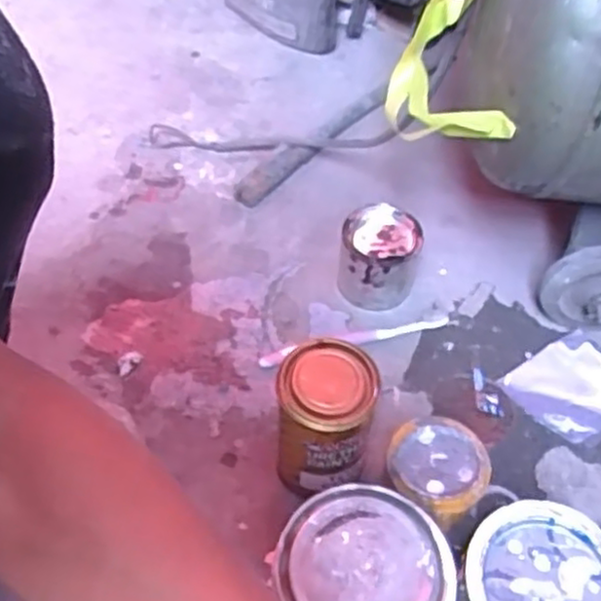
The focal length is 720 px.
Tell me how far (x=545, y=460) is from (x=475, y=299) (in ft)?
0.585

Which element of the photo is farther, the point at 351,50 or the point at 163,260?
the point at 351,50

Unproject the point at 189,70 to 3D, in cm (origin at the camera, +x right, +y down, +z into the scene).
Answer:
(-14.1, -29.3, 94.1)

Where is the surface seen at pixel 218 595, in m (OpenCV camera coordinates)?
(-0.032, 0.118, 0.287)

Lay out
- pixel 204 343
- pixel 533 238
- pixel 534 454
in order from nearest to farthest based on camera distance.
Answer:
pixel 534 454
pixel 204 343
pixel 533 238

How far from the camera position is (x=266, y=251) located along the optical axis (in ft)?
2.458

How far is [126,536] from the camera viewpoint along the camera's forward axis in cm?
28.2

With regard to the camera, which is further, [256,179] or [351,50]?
[351,50]

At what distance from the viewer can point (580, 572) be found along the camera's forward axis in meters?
0.446

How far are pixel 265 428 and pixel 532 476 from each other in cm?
23.3

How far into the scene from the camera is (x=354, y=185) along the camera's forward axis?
813mm

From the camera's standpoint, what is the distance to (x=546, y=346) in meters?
0.673

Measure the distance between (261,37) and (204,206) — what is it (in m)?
0.323

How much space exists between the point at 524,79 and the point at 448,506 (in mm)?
294

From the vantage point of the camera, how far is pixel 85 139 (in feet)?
2.790

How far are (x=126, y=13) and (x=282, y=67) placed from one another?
9.63 inches

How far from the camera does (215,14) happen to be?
1.028m

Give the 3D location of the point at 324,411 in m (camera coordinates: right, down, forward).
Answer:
(0.017, 0.075, 0.487)

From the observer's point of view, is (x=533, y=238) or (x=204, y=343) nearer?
(x=204, y=343)

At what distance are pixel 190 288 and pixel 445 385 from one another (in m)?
0.263

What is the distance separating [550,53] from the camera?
1.378 feet

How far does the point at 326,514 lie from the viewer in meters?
0.436

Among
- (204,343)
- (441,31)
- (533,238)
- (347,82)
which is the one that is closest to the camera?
(441,31)
